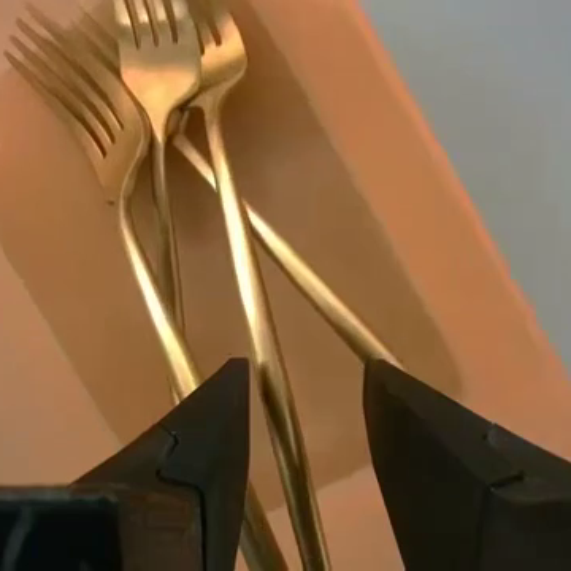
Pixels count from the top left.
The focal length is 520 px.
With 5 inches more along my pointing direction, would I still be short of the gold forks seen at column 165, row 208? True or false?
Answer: False.
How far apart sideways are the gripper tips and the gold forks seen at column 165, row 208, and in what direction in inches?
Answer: 1.5 left
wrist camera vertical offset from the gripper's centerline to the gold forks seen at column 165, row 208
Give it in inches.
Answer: 1.1 up
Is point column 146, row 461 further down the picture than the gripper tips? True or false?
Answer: True.
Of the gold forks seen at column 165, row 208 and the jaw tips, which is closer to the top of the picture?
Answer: The gold forks seen at column 165, row 208.
